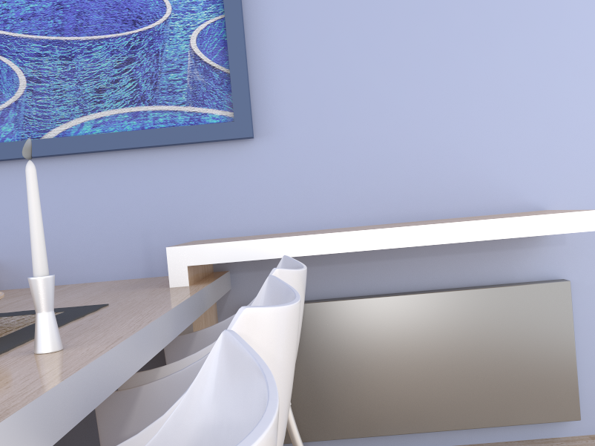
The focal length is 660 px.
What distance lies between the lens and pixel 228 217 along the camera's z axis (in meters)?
2.43

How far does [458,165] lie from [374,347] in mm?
728

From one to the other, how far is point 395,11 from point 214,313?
50.3 inches

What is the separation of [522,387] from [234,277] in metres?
1.11

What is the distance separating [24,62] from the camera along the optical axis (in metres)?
2.38

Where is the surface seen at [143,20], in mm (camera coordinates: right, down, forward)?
(-548, -721, 2361)

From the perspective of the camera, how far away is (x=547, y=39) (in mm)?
2385

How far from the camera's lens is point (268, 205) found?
7.96ft

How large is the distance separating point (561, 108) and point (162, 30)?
1.47 m

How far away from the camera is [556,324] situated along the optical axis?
232 centimetres

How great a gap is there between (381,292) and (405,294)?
11 cm

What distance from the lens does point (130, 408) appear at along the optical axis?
129 cm

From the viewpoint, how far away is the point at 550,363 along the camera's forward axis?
2.32 meters

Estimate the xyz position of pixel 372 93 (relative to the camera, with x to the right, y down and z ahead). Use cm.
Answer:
(28, -47, 241)

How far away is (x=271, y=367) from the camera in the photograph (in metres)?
0.92

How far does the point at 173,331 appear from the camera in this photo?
4.82 feet

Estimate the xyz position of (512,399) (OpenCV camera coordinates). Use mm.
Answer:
(766, 630, 2331)

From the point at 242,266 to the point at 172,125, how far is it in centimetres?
57
